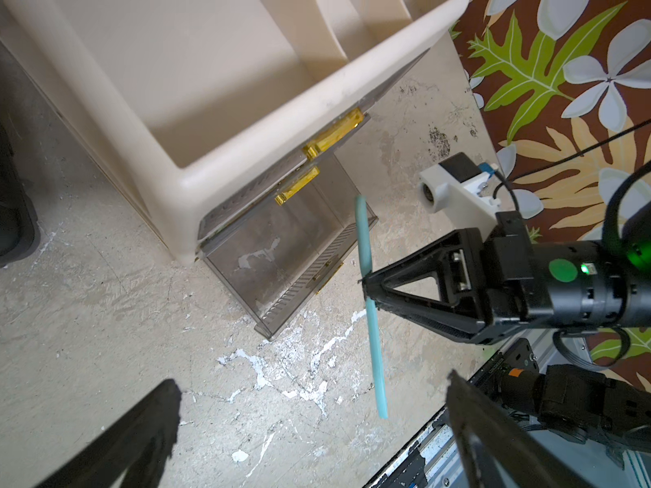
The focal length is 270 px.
Guess how far the spot at (42, 327) is from the lens. Use cm. 24 cm.
What's the distance between the spot at (608, 249) and the spot at (245, 22), in cm? 25 cm.
Need to know if the spot at (245, 22) is further from the camera than the spot at (524, 388). True or false? False.
So is the spot at (46, 252) further from the camera than 12 cm, would you say? True or false? True.
